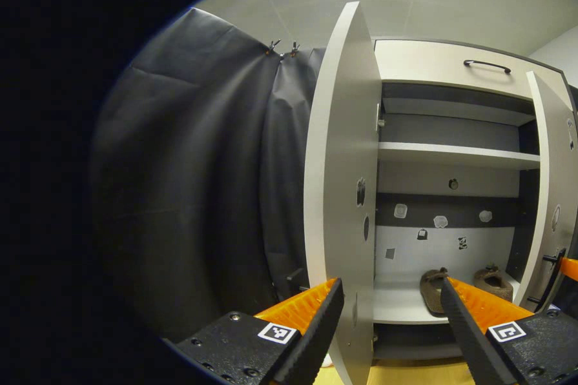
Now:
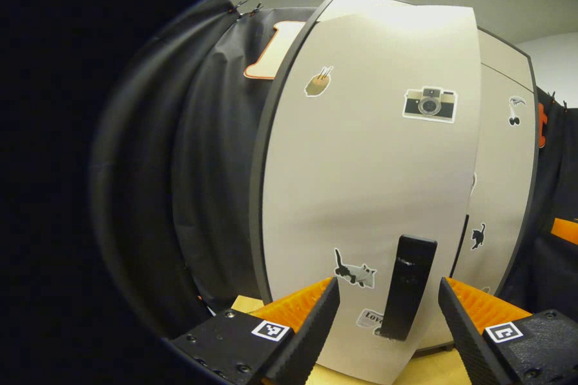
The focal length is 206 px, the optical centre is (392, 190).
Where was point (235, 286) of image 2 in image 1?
hidden
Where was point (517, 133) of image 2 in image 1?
[564, 156]
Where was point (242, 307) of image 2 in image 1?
hidden
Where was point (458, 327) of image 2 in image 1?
on the gripper
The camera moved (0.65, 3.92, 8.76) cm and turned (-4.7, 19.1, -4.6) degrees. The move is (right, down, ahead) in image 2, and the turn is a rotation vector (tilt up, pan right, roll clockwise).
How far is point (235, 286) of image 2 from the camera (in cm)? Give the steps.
In image 1: hidden, so can't triangulate
Depth by eye ≈ 55.6 cm
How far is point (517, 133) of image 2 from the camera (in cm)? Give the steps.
In image 1: (564, 156)
Lens distortion: too large to triangulate
Depth by eye ≈ 34.1 cm
